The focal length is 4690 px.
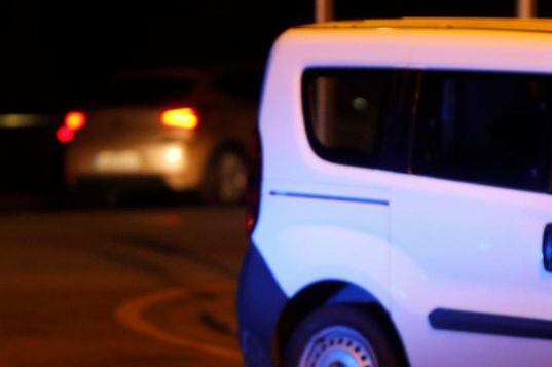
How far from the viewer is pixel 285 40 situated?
76.2ft

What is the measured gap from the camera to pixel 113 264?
38.1m

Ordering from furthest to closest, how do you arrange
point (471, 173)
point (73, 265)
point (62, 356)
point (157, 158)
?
point (157, 158) > point (73, 265) > point (62, 356) > point (471, 173)

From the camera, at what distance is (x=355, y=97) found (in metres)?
23.1

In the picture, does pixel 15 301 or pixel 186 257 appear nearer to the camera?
pixel 15 301

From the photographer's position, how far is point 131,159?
49.2 meters

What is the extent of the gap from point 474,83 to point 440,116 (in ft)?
1.07

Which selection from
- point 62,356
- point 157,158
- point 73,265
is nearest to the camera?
point 62,356

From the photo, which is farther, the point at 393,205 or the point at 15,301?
the point at 15,301

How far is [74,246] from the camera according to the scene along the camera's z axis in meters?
40.5

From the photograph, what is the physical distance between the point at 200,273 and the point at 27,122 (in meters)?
24.6

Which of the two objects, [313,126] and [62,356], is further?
[62,356]

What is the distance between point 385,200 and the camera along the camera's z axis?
72.0ft

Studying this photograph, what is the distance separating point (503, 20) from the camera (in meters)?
22.2

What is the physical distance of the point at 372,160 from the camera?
22.2 m

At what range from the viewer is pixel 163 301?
34.7 m

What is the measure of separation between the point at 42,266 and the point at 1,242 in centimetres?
358

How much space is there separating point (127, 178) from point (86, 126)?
804mm

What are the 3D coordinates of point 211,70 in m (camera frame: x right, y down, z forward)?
(-0.71, -1.24, 51.73)

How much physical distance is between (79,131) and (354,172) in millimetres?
27489

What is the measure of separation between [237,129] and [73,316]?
17.3 m

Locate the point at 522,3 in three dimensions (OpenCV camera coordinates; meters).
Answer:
(1.60, -1.17, 30.49)

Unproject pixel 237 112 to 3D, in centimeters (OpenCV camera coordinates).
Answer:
(-40, -76, 5003)
